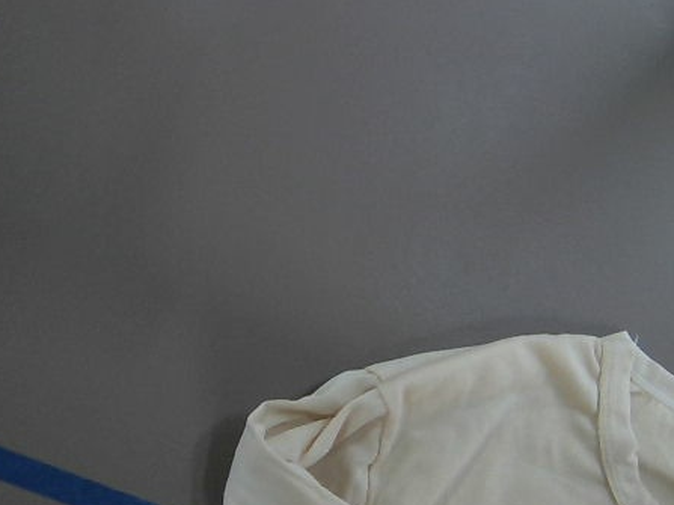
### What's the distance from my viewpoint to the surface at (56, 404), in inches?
Looks like 9.9 in.

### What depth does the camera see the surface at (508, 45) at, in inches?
14.6 in from the camera.

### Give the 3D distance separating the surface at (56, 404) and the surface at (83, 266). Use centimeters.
About 5.2 cm.

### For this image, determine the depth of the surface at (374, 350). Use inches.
Close to 11.9 in.

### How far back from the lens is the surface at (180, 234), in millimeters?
I'd say 284 mm.

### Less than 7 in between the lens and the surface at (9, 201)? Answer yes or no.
No.

